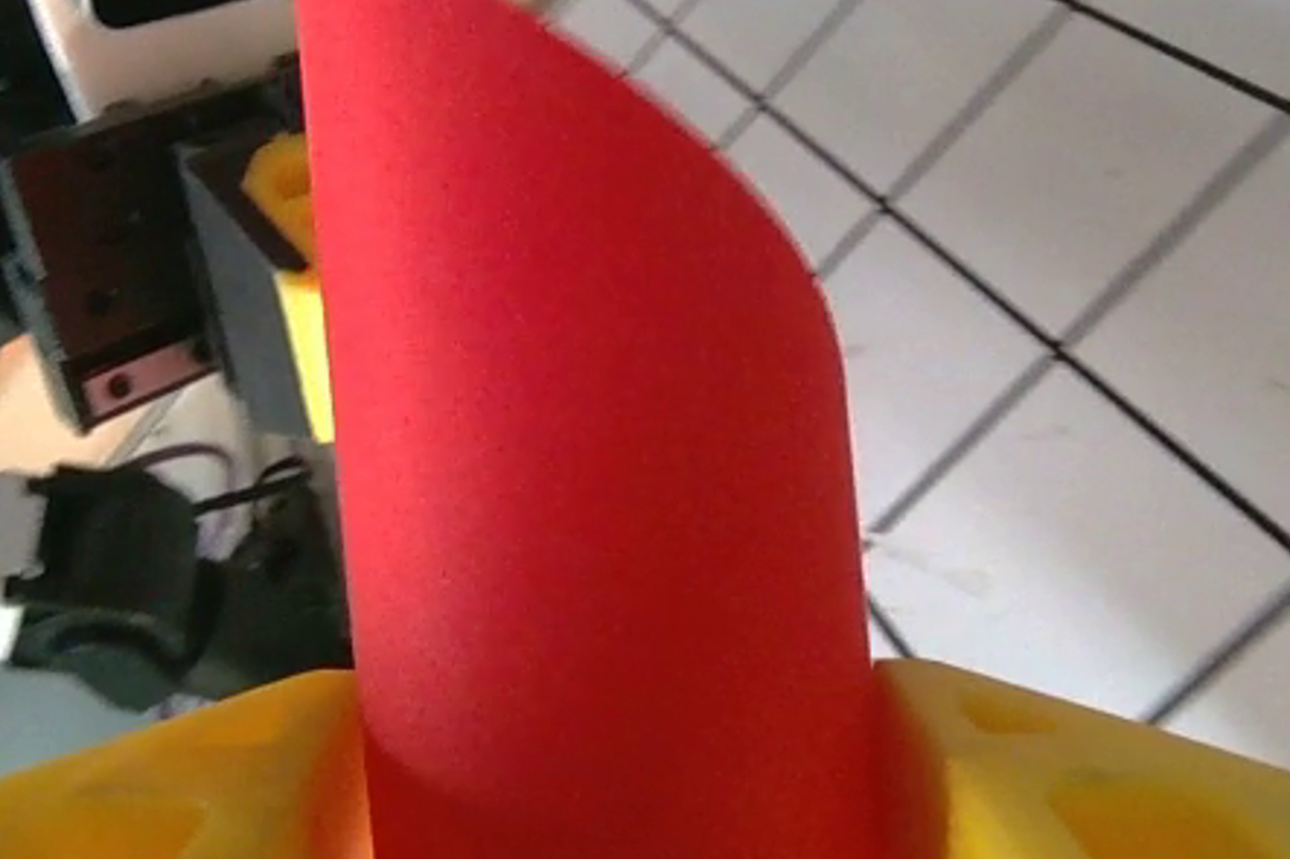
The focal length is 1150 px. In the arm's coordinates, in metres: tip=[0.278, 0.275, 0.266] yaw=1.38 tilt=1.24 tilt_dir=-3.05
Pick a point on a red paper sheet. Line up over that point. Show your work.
Red paper sheet: pixel (621, 694)
Spot straight below the gripper: (615, 725)
Gap right in the picture ≈ 0.013 m
Gap up in the picture ≈ -0.006 m, after correcting for the viewing angle (in raw pixels, the point is above the landing spot)
Picture right, in the arm's axes = (cos(yaw), sin(yaw)) = (cos(1.38), sin(1.38)) = (0.190, 0.982)
Picture up, in the arm's axes = (-sin(yaw), cos(yaw)) = (-0.982, 0.190)
Move = gap right × picture right + gap up × picture up = 0.013 × (0.190, 0.982) + (-0.006) × (-0.982, 0.190) = (0.008, 0.012) m
New position = tip + move = (0.278, 0.275) + (0.008, 0.012) = (0.286, 0.287) m
Length of the move = √(0.008² + 0.012²) = 0.014 m
Lined up before the move (within 0.02 m)? 0.014 < 0.02, so yes
